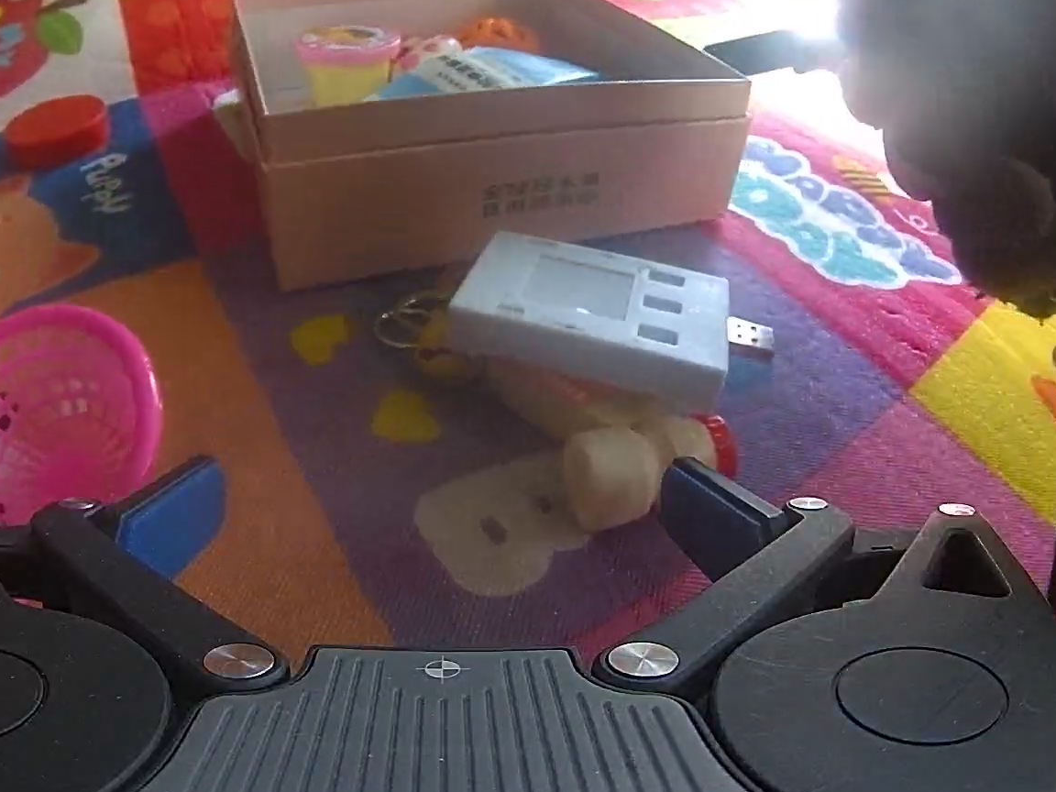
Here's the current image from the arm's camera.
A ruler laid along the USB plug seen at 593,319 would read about 3.1 inches.
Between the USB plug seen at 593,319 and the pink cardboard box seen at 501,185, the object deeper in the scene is the pink cardboard box.
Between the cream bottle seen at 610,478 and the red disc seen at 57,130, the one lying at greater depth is the red disc.
